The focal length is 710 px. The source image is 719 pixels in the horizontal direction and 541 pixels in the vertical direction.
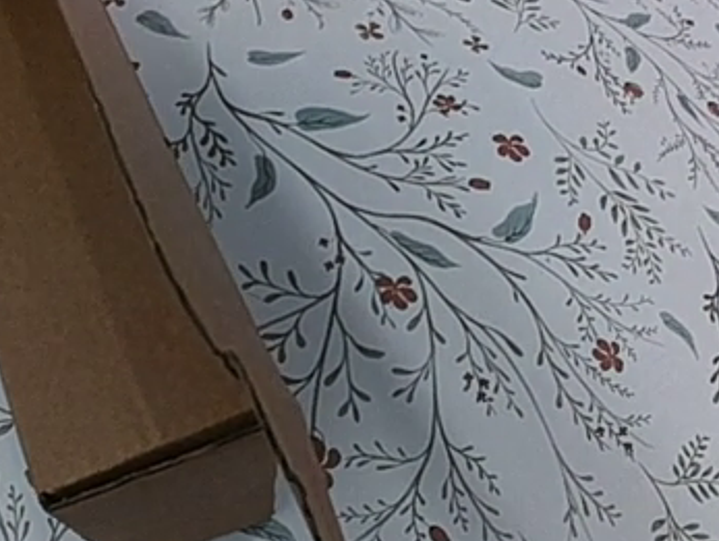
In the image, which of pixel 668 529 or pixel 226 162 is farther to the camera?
pixel 226 162

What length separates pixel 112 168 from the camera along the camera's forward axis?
6.43 inches

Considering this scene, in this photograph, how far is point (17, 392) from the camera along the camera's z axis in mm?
132

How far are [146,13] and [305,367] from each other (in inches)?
8.01

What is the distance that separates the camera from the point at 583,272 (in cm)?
28.5

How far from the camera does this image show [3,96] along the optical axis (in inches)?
6.77

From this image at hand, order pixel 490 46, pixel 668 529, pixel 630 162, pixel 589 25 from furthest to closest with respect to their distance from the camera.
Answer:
1. pixel 589 25
2. pixel 490 46
3. pixel 630 162
4. pixel 668 529

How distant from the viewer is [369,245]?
277 mm

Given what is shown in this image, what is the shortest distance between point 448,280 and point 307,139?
0.283ft

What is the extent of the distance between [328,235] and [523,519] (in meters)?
0.129

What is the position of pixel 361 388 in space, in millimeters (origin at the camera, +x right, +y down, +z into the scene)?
(1, 41, 246)

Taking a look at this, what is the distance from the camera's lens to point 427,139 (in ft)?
1.012

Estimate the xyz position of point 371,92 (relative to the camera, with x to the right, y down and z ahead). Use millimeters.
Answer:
(6, -82, 319)

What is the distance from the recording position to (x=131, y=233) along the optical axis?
0.155m

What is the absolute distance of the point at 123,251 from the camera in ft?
0.499

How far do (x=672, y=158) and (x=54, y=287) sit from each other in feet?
0.969

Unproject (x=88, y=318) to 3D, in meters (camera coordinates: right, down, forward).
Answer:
(-0.058, 0.010, 0.143)

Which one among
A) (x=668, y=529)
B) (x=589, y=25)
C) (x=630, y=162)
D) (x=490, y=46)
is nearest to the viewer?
(x=668, y=529)

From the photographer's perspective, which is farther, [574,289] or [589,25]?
[589,25]

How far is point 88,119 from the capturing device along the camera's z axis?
0.559ft

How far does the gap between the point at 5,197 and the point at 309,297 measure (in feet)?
0.421

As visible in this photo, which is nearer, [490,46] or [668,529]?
[668,529]

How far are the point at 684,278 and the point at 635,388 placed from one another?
6.4 centimetres
